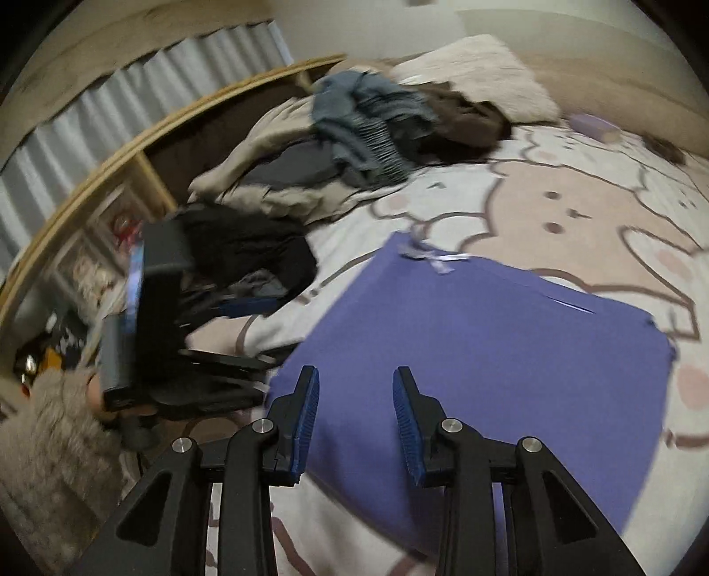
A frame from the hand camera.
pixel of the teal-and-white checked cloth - not in this picture
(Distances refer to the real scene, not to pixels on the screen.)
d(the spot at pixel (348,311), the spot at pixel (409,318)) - 4.9cm
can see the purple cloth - true
